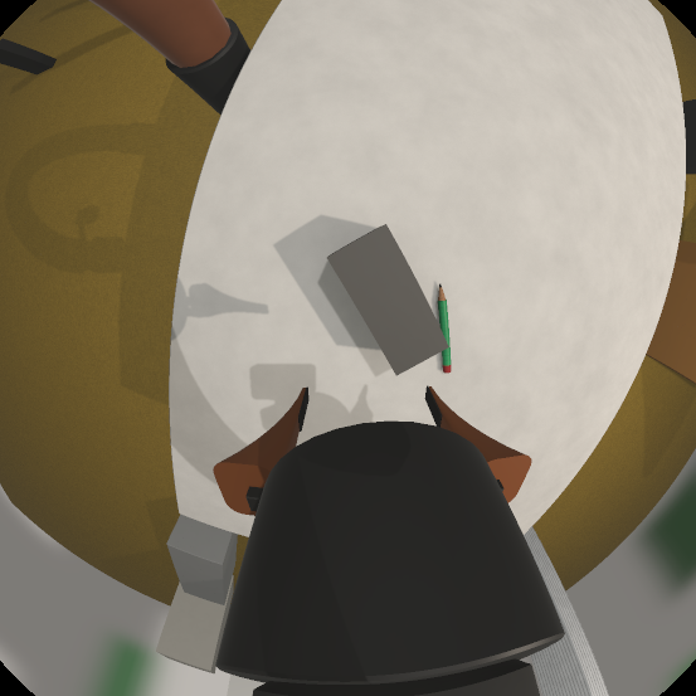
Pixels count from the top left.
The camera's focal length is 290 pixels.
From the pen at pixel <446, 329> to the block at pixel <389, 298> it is 9.5 centimeters.
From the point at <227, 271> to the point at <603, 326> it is 48.7 centimeters.
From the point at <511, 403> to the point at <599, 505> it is 253.0 centimeters.
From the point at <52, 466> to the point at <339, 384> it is 271.8 centimeters.
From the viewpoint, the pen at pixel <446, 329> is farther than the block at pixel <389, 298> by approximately 6.2 centimeters.
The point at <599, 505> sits 150.8 centimeters from the camera.
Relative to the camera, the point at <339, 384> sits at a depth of 31.9 centimeters.
